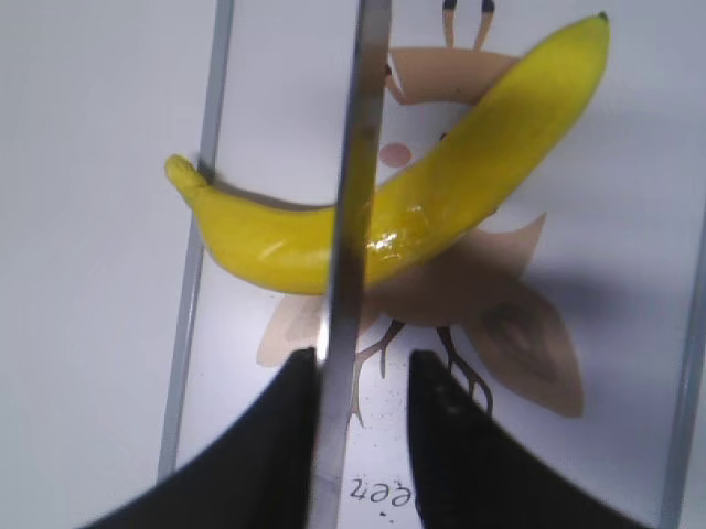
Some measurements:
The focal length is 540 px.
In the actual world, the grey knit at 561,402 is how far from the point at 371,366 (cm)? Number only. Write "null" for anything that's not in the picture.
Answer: null
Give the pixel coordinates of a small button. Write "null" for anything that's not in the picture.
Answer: null
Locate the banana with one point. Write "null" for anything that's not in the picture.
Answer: 464,165
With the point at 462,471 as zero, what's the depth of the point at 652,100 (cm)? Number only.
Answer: 15.0
